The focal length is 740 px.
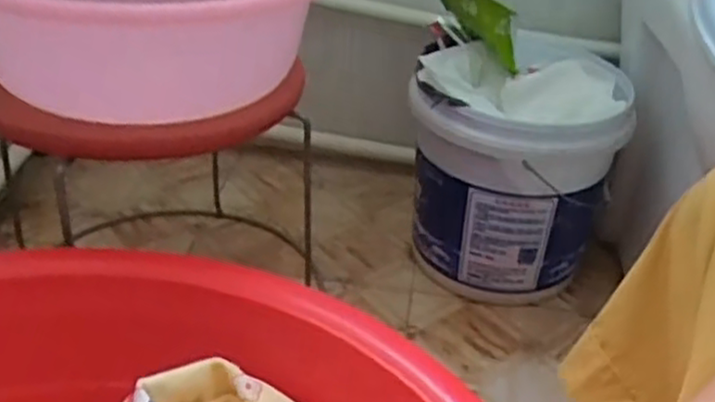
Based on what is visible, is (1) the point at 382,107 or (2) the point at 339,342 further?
(1) the point at 382,107

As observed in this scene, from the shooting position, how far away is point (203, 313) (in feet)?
1.951

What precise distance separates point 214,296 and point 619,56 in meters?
0.658

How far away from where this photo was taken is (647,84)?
0.782 meters

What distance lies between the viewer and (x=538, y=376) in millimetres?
820

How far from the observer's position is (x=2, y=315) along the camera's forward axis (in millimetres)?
585

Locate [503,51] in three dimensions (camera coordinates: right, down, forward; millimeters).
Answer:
(166, -170, 829)

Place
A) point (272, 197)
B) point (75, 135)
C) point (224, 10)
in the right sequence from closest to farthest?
point (224, 10) < point (75, 135) < point (272, 197)

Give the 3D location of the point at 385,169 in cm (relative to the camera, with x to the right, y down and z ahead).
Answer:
(4.4, -4.9, 112.6)

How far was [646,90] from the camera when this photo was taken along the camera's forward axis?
78.4 centimetres

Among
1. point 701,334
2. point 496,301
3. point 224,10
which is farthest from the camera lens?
point 496,301

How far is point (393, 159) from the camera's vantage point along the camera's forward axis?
112.2 cm

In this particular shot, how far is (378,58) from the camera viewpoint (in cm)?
105.0

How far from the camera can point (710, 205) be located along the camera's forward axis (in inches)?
15.91

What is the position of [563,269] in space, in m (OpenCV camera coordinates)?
(0.254, 0.084, 0.897)

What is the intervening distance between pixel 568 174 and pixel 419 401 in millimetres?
373

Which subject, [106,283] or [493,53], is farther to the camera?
[493,53]

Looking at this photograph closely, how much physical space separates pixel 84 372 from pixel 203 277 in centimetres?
12.7

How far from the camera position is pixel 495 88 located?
83.5 centimetres

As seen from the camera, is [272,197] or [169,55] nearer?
[169,55]

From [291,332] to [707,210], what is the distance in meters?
0.312

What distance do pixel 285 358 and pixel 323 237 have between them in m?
0.448

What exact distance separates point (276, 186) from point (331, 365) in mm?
572
